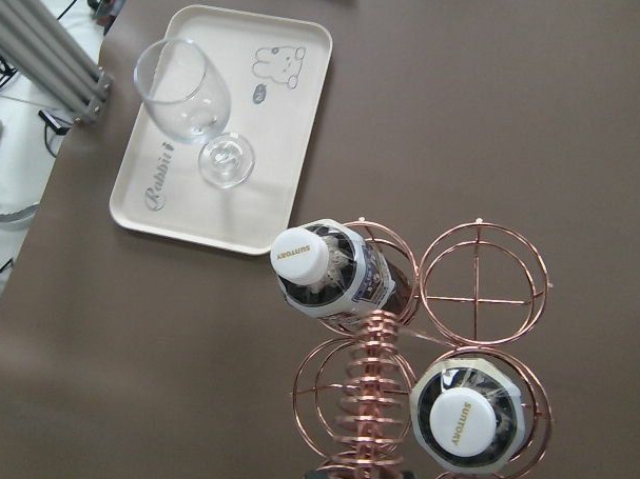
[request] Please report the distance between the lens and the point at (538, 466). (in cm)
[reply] 50.7 cm
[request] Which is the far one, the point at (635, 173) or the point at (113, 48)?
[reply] The point at (113, 48)
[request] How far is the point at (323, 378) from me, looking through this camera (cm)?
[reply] 54.2 cm
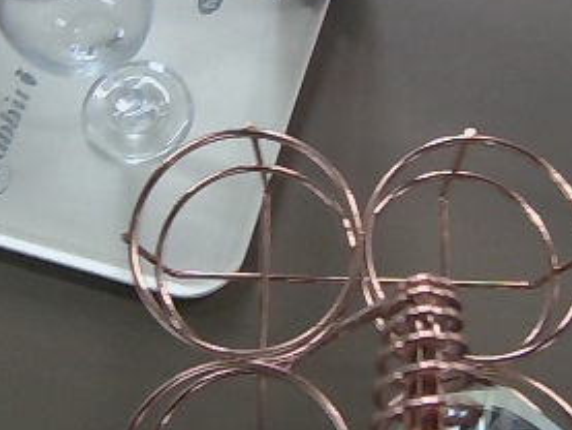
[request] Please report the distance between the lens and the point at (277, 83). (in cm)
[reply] 61.6 cm
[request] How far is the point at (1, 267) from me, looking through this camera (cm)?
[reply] 59.6 cm
